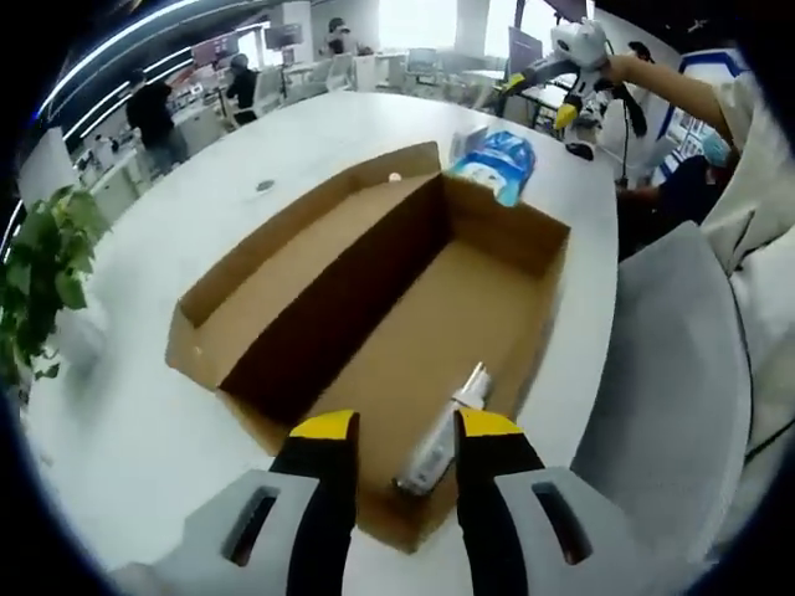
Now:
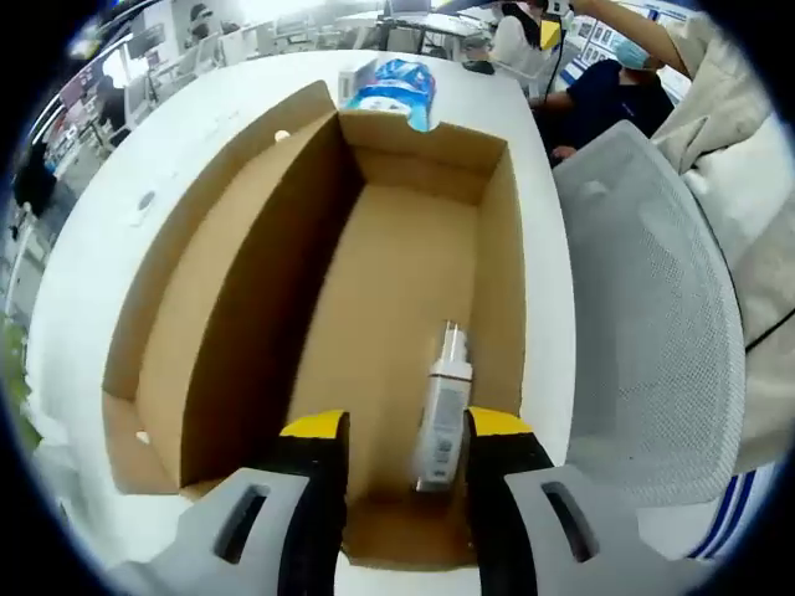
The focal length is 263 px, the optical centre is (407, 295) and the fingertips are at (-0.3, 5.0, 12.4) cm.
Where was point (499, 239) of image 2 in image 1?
[541, 310]
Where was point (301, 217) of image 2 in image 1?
[392, 250]
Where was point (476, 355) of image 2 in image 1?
[492, 395]
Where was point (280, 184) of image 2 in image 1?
[384, 219]
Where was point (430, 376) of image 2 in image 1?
[450, 399]
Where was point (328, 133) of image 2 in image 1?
[430, 189]
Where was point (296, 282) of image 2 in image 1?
[370, 299]
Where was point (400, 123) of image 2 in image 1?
[488, 196]
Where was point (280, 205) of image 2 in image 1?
[377, 236]
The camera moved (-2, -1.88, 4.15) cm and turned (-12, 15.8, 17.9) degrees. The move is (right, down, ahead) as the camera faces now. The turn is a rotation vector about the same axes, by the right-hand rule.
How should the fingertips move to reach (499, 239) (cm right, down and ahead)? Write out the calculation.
Same point in image 1: (541, 310)
Lens distortion: too large to triangulate
Depth ≈ 17.7 cm
Right of the camera ≈ 6.6 cm
Down from the camera ≈ -4.1 cm
Offset = (right, down, depth) − fingertips = (6.6, -4.1, 17.7) − (-0.3, 5.0, 12.4) = (6.9, -9.1, 5.3) cm
Between the fingers? no
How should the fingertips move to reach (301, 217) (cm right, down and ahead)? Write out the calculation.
Same point in image 1: (392, 250)
Lens distortion: too large to triangulate
Depth ≈ 17.8 cm
Right of the camera ≈ -7.9 cm
Down from the camera ≈ -5.8 cm
Offset = (right, down, depth) − fingertips = (-7.9, -5.8, 17.8) − (-0.3, 5.0, 12.4) = (-7.6, -10.8, 5.4) cm
Between the fingers? no
